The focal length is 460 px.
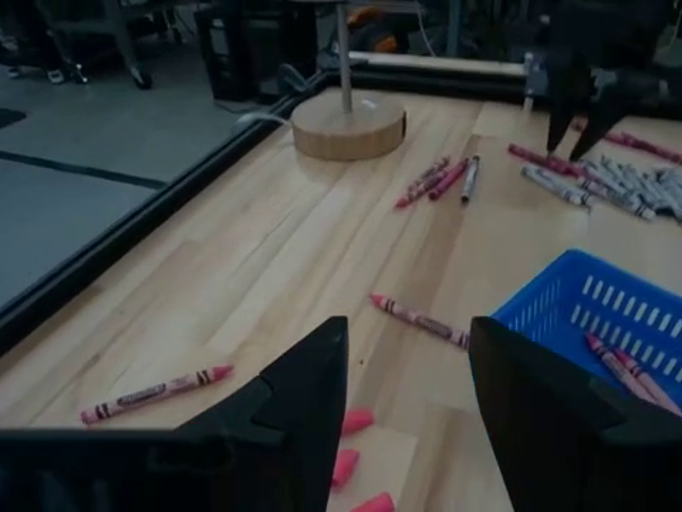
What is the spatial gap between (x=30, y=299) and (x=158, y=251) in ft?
0.335

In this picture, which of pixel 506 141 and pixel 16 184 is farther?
pixel 16 184

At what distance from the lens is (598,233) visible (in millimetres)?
397

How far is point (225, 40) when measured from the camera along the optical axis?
284.2 centimetres

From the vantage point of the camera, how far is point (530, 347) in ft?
0.275

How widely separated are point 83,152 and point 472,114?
2.617 m

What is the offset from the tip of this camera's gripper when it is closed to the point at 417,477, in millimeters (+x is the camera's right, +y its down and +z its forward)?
(23, 100, 138)

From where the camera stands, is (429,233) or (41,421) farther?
(429,233)

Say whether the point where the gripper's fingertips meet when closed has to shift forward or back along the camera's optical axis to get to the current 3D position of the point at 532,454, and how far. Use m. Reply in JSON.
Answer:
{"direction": "back", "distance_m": 0.035}

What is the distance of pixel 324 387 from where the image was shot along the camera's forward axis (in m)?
0.074

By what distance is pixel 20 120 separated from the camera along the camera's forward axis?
10.149 feet

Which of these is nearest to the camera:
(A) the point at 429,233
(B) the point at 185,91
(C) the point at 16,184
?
(A) the point at 429,233

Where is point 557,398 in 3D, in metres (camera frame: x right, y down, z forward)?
(0.032, 0.021, 0.065)

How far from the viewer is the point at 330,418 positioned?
0.264ft

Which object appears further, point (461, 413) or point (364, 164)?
point (364, 164)

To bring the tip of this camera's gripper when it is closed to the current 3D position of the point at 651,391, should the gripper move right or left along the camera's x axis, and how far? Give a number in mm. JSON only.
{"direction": "right", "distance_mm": 168}

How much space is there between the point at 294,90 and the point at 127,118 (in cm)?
275.0

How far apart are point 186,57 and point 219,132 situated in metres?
1.672

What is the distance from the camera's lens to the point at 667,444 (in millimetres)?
45

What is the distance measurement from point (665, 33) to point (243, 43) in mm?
2799

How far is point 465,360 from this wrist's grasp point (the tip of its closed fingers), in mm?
212

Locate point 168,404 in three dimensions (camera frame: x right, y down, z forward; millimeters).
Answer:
(-108, 94, 297)

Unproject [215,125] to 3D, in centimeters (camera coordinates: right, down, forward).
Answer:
(-74.9, -78.0, 282.4)

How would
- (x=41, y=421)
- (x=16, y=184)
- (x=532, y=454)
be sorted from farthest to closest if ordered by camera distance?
(x=16, y=184) > (x=41, y=421) > (x=532, y=454)

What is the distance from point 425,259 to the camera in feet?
1.276

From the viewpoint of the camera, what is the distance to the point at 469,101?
661 mm

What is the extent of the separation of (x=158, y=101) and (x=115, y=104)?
0.921ft
